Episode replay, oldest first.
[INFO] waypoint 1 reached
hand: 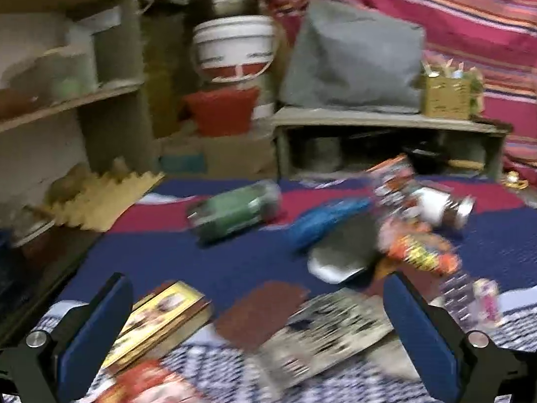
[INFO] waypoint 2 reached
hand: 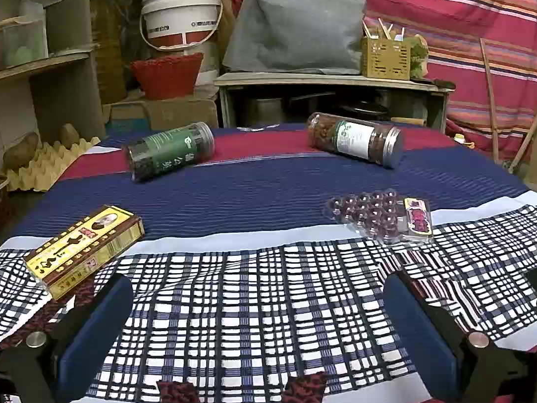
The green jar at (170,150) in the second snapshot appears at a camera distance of 42 centimeters.
